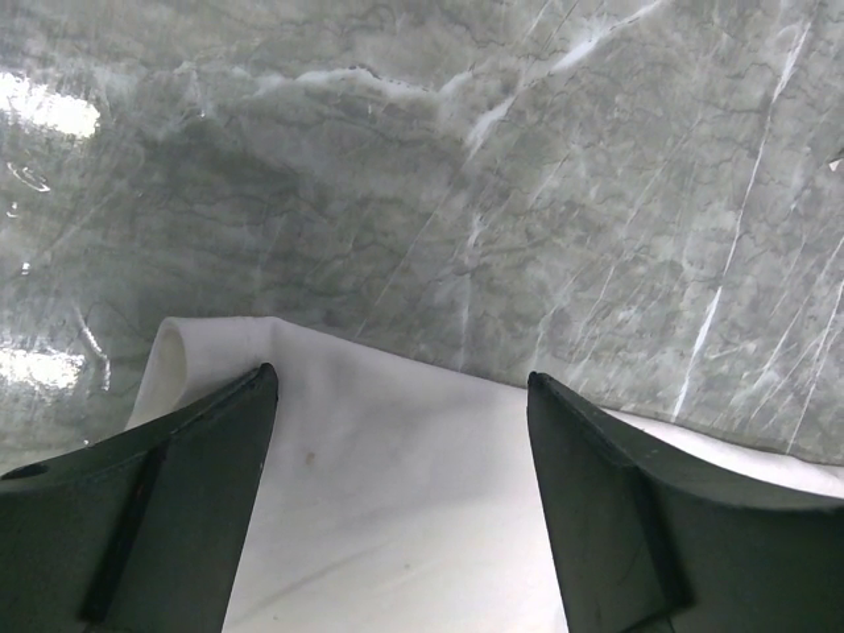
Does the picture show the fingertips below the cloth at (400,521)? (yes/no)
no
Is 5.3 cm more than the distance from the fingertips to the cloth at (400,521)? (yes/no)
no
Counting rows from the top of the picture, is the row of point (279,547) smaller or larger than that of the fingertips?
larger
